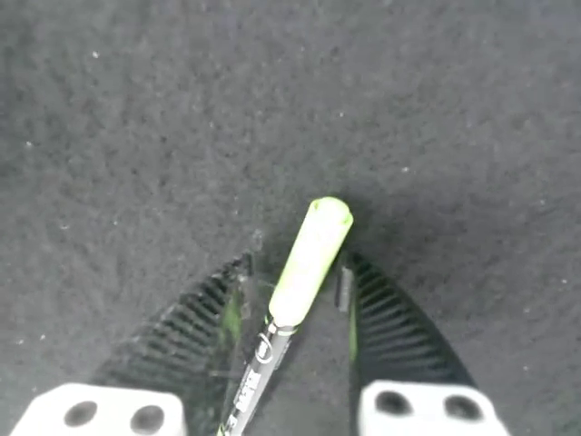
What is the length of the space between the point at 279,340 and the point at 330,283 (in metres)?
0.026

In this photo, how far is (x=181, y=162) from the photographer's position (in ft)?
0.390

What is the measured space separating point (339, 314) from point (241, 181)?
0.061 metres

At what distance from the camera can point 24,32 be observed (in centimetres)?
10.6

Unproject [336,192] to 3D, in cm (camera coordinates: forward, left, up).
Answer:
(12.0, -1.5, 0.7)

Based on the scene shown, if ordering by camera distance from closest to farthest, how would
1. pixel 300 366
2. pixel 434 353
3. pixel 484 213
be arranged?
pixel 434 353 → pixel 484 213 → pixel 300 366

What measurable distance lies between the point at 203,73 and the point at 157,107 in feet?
0.053

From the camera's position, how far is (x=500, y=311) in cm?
13.6

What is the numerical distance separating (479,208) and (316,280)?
5.2 cm

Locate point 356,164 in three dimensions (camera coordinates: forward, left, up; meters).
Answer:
(0.115, -0.020, 0.014)

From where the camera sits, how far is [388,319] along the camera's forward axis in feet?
0.331

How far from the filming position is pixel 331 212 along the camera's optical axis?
0.119 m

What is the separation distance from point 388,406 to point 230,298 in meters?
0.049

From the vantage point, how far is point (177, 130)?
11.4 cm

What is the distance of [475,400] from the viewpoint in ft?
0.258

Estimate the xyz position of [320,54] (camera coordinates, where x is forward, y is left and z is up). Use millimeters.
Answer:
(102, -9, 40)

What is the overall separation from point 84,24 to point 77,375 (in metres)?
0.140

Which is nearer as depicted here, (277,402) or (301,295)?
(301,295)

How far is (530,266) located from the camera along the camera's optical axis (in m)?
0.127

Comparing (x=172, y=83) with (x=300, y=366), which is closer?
(x=172, y=83)

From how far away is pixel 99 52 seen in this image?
10.6 centimetres

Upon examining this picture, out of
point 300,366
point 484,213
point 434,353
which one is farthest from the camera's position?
point 300,366

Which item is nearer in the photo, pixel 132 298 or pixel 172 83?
pixel 172 83
